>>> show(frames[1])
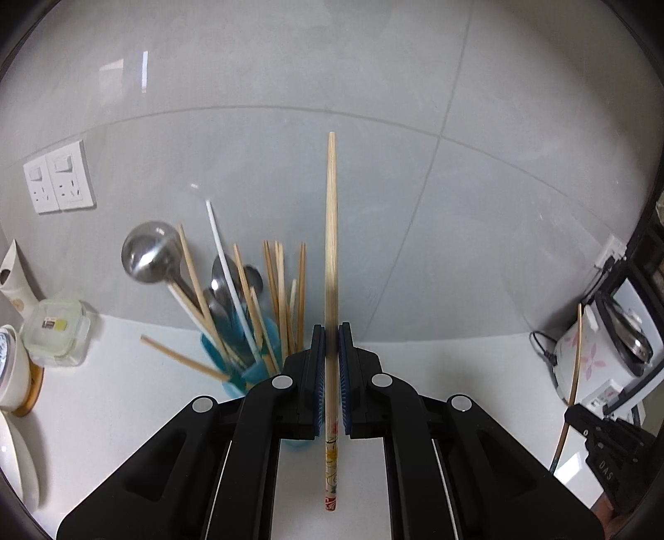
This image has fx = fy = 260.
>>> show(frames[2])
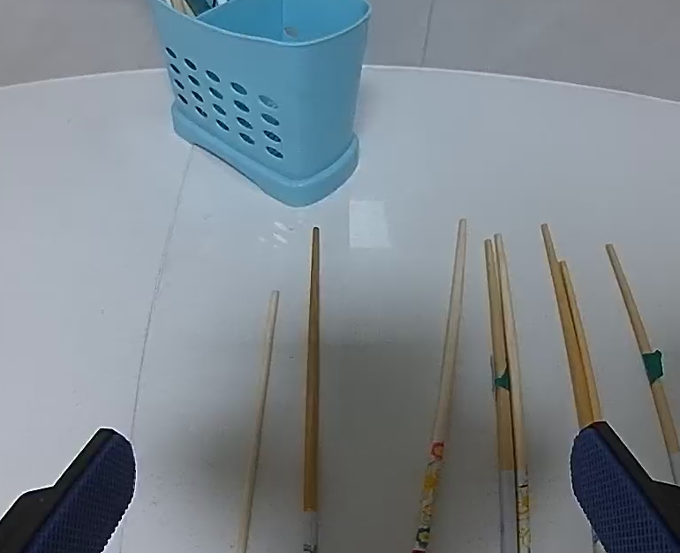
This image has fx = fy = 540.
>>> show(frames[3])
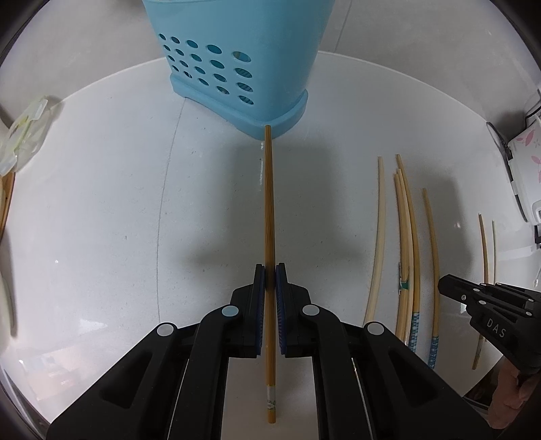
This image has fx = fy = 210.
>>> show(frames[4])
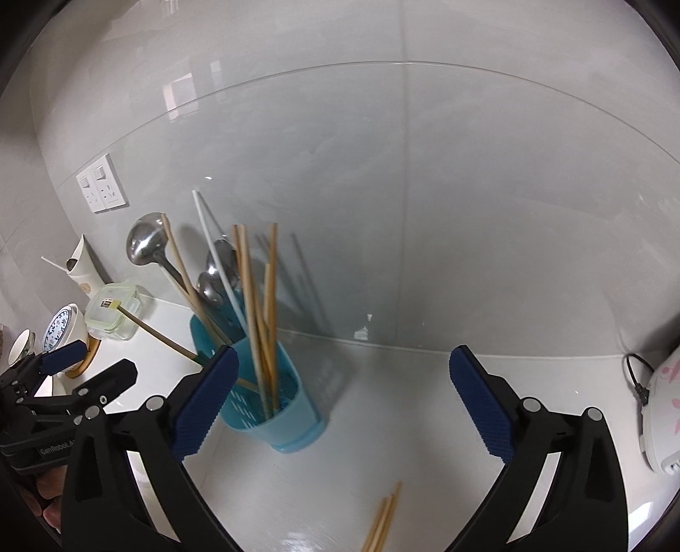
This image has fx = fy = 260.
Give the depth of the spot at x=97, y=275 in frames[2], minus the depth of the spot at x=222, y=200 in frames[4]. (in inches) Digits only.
4.0
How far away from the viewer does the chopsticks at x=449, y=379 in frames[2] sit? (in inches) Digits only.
12.3
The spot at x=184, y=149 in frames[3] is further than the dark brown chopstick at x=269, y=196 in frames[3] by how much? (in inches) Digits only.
1.3
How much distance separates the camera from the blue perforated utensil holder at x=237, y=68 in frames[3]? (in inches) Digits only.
4.6
